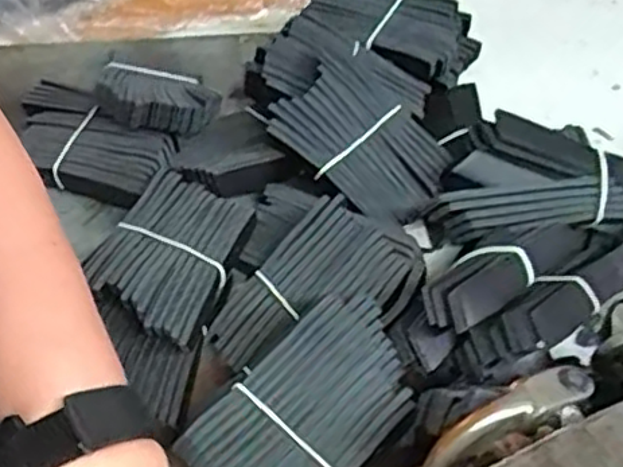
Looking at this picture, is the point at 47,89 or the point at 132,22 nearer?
the point at 47,89

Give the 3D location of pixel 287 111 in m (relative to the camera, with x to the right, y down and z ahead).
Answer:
(-0.016, -0.075, 0.478)

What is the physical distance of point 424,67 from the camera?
54.2cm

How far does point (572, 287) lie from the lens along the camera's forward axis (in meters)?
0.412

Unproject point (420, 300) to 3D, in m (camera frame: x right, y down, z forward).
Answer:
(0.054, 0.035, 0.416)

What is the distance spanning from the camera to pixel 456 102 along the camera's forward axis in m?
0.552

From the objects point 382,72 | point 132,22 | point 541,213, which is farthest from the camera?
point 132,22

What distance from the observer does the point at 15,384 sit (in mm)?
276

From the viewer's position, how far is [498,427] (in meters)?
0.293

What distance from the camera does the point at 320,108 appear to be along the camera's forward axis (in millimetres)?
482

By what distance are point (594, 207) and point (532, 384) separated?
0.203m

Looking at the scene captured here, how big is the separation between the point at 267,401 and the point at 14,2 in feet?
1.364

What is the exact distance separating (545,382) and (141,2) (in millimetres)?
533

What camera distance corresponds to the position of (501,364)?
0.394m

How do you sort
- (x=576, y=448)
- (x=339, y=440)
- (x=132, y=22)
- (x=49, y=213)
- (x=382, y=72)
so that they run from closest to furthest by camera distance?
(x=576, y=448), (x=49, y=213), (x=339, y=440), (x=382, y=72), (x=132, y=22)

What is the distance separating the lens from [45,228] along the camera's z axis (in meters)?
0.310

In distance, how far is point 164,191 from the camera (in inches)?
18.14

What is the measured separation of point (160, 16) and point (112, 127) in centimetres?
23.7

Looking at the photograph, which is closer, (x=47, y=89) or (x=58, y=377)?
(x=58, y=377)

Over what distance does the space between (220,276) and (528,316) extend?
0.505ft

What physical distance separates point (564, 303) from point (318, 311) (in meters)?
0.121

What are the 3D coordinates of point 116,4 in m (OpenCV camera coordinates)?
(-0.179, -0.211, 0.694)

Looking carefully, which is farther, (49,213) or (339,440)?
(339,440)
